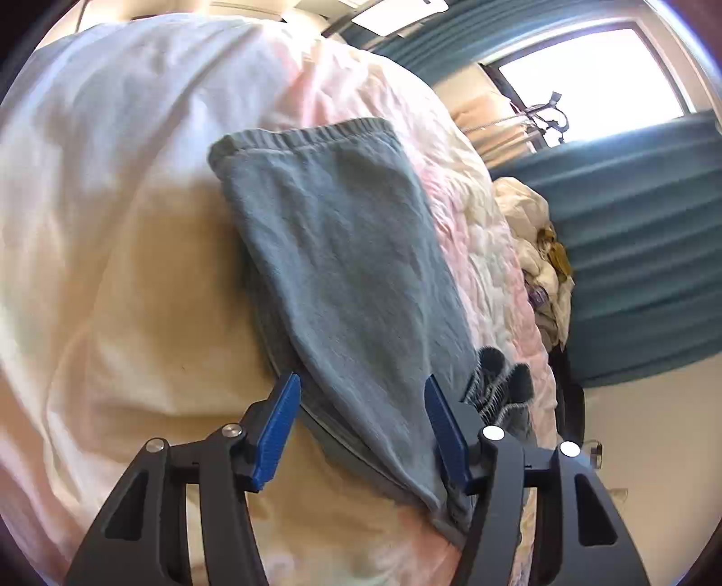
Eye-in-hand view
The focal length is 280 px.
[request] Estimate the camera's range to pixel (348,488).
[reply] 6.6 inches.
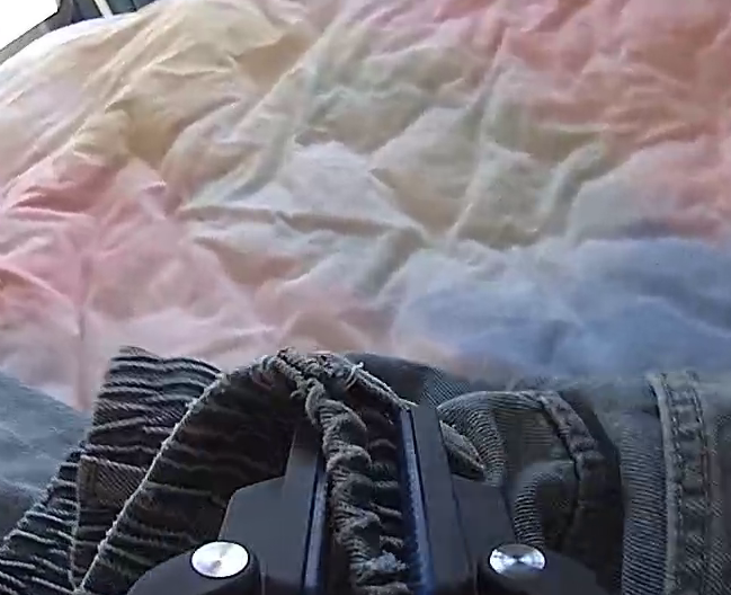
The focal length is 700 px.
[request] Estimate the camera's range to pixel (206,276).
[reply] 13.4 inches.
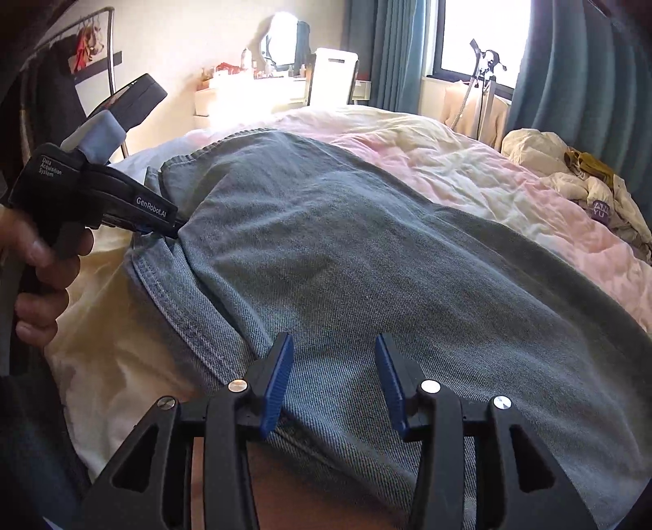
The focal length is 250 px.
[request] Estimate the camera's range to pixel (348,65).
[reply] 39.3 inches.
